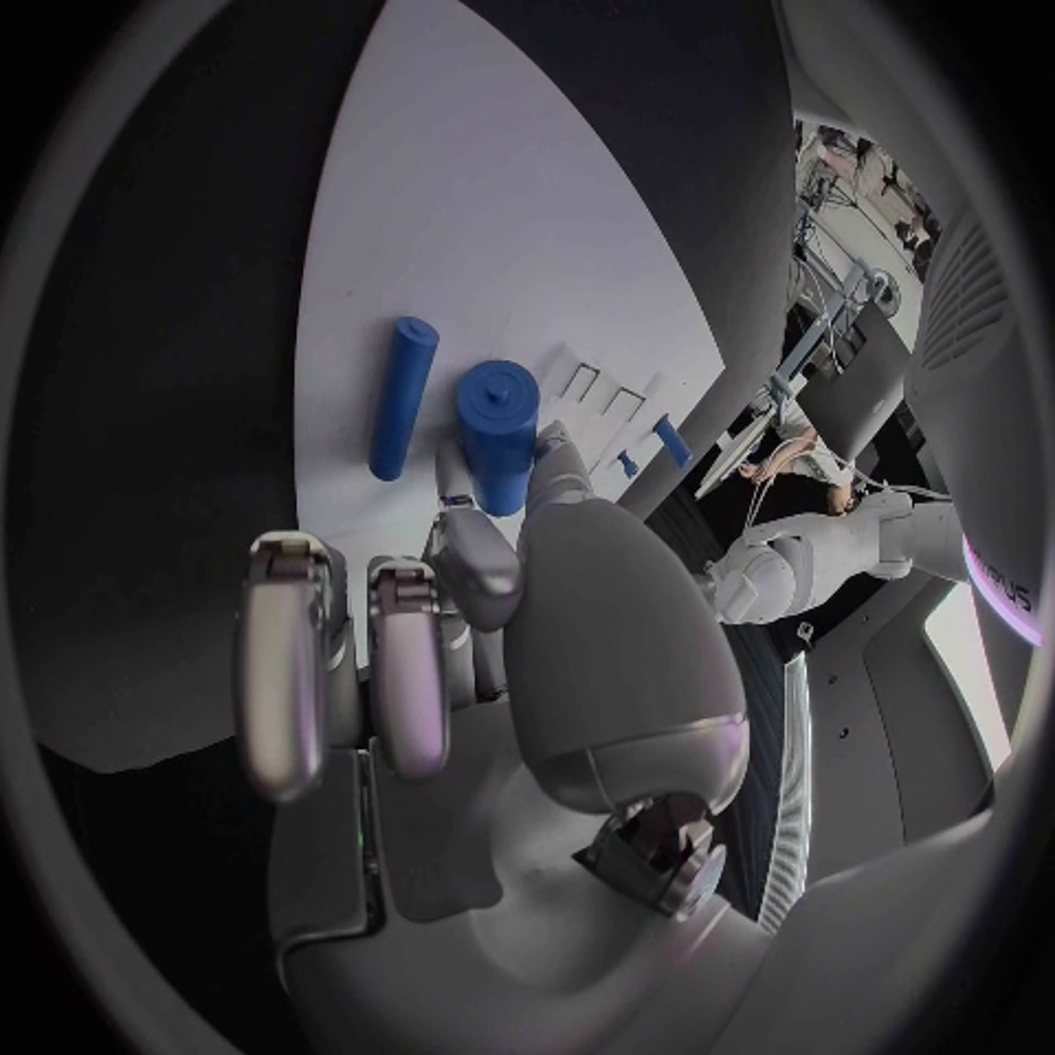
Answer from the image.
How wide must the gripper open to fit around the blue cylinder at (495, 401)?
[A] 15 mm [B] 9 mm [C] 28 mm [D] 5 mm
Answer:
[C] 28 mm
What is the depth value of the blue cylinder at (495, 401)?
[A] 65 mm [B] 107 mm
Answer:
[B] 107 mm
